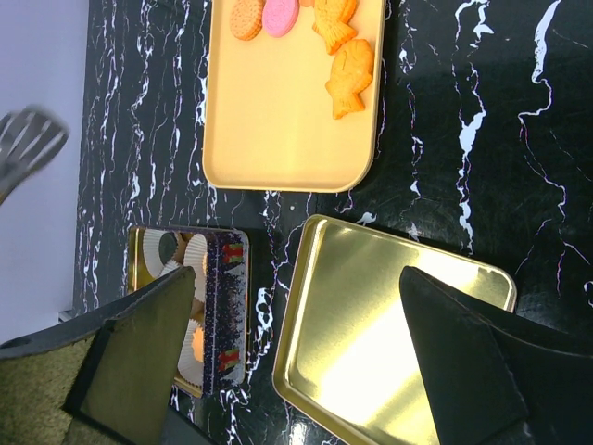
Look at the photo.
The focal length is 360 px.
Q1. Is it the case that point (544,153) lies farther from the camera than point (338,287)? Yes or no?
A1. No.

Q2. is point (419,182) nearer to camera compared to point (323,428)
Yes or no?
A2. Yes.

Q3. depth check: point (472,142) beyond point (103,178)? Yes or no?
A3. No.

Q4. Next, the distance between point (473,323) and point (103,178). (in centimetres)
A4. 68.4cm.

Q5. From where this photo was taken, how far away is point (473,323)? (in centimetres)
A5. 8.7cm.

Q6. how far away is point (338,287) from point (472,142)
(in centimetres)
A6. 15.6cm.

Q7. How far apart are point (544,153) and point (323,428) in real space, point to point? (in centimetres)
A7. 28.6cm.

